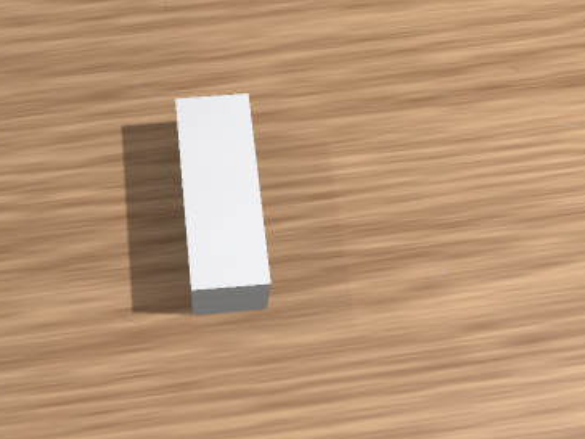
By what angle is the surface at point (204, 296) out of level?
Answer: 89°
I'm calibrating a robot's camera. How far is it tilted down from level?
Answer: 63°
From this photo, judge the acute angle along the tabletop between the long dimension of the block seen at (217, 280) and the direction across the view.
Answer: 83°
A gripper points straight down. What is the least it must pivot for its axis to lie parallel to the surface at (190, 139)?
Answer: 90°
